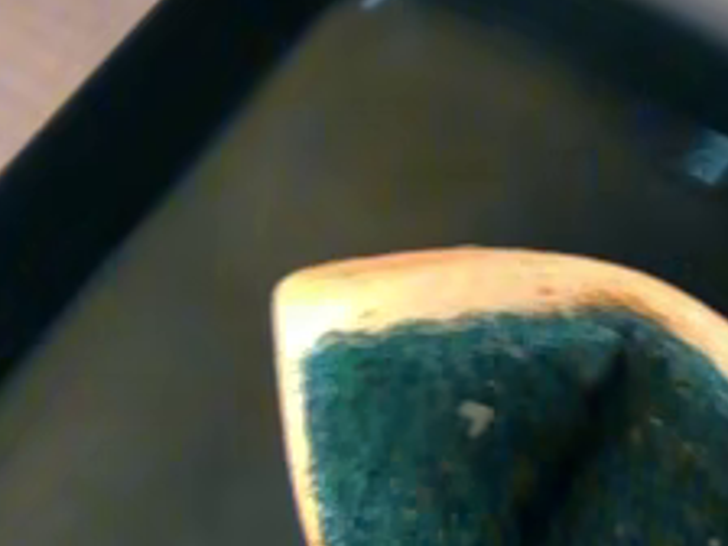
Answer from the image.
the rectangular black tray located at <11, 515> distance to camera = 21.9 cm
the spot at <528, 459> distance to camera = 8.2 cm
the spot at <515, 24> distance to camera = 25.3 cm
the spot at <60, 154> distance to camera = 21.5 cm
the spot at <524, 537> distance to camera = 8.0 cm
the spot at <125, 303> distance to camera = 23.7 cm
